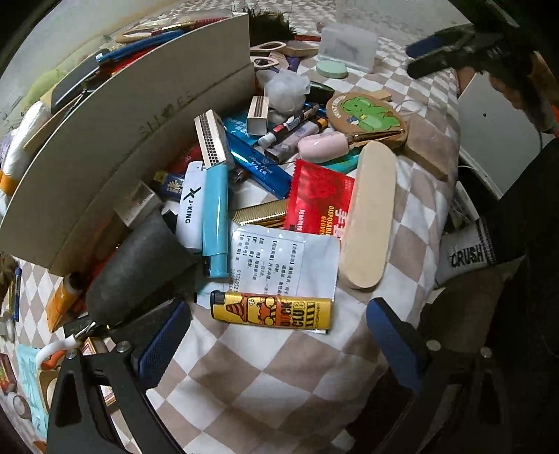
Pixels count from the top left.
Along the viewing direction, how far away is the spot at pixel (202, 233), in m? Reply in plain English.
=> The distance from the camera to the spot at pixel (202, 233) is 0.142 m.
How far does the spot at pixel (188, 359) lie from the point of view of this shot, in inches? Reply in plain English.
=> Seen from the camera, the spot at pixel (188, 359) lies at a depth of 5.1 in.
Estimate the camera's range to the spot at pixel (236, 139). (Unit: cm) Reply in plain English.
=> The spot at pixel (236, 139) has a depth from the camera of 17.6 cm.
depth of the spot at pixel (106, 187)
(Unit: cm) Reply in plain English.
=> In this image, the depth of the spot at pixel (106, 187) is roughly 13.7 cm.
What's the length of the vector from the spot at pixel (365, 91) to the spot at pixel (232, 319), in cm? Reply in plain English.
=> A string stretched from the spot at pixel (365, 91) to the spot at pixel (232, 319) would measure 32.7 cm.
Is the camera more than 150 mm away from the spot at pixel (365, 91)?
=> Yes.
